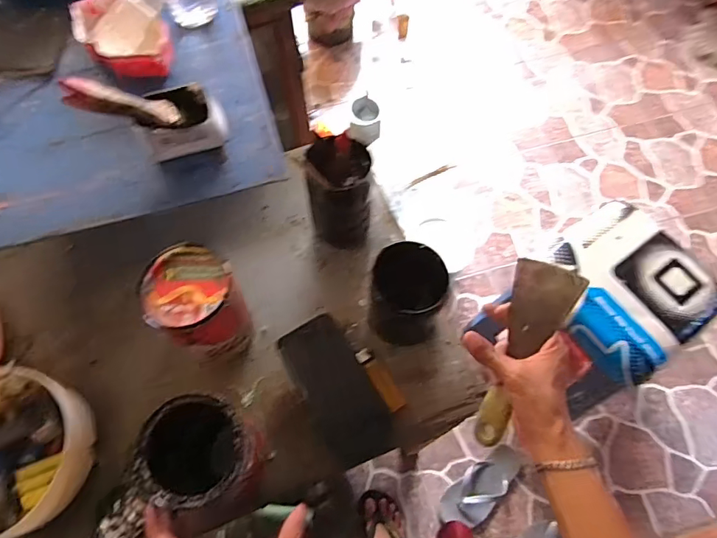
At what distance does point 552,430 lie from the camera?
1.488 ft

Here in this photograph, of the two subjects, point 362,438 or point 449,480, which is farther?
point 449,480

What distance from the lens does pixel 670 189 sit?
1.665 meters

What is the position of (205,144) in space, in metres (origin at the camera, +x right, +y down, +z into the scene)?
(-0.180, -0.147, 0.569)

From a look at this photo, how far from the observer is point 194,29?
666 mm

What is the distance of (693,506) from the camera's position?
4.235ft

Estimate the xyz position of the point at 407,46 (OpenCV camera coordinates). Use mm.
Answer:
(197, -905, 1967)

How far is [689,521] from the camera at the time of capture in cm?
128.1

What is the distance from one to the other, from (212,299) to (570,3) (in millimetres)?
2295

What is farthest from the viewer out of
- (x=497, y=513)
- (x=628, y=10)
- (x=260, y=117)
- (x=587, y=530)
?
(x=628, y=10)

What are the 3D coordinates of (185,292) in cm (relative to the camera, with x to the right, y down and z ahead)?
(-18.6, 2.5, 52.4)

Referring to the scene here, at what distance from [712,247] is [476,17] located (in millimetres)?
1290

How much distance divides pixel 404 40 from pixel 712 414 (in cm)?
164.9

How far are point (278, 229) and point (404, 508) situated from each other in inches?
35.92

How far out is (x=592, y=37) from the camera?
2.008 m

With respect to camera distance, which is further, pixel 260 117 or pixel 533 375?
pixel 260 117

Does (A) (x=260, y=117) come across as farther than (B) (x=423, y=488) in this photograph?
No

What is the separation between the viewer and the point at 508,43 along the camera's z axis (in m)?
2.039

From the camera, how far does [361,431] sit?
612 mm

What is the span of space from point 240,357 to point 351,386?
14.3cm

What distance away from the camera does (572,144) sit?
177.5 cm

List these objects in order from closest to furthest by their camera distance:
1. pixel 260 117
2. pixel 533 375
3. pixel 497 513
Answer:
pixel 533 375, pixel 260 117, pixel 497 513

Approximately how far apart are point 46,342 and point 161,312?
0.238 metres
